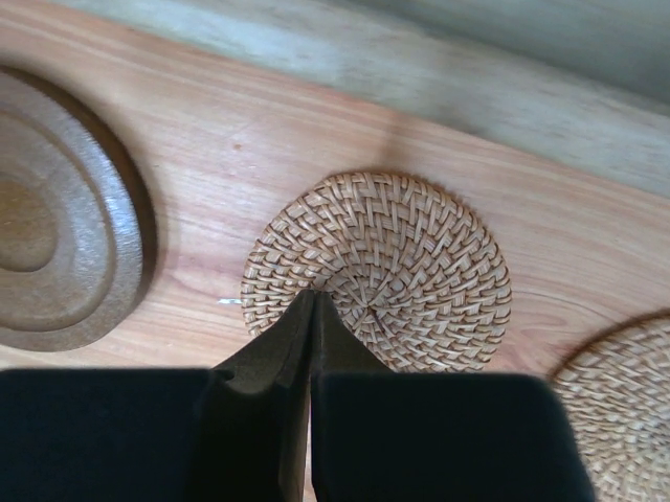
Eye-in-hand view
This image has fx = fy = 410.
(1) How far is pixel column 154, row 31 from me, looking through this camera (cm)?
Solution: 8 centimeters
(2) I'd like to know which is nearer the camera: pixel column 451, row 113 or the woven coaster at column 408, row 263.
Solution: pixel column 451, row 113
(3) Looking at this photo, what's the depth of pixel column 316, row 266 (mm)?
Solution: 146 millimeters
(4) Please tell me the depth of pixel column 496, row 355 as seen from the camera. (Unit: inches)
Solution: 6 inches
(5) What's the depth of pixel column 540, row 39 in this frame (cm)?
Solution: 11 centimeters
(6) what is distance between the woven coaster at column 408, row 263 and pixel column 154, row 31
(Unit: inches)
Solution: 4 inches
